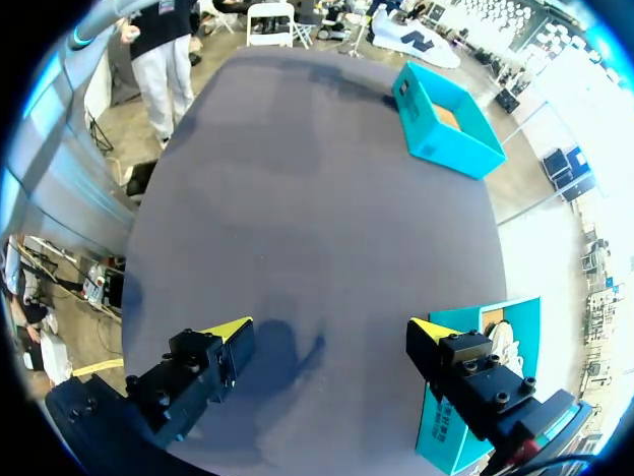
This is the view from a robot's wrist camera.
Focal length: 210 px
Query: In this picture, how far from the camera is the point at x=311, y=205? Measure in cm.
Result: Around 41.6 centimeters.
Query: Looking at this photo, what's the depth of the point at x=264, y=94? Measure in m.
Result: Around 0.509 meters.
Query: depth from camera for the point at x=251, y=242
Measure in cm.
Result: Around 37.5 centimeters.
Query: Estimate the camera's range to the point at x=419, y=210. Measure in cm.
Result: Around 45.9 centimeters.
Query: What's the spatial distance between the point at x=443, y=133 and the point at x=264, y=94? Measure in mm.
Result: Around 499 millimeters.
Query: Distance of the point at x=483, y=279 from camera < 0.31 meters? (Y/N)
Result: N.
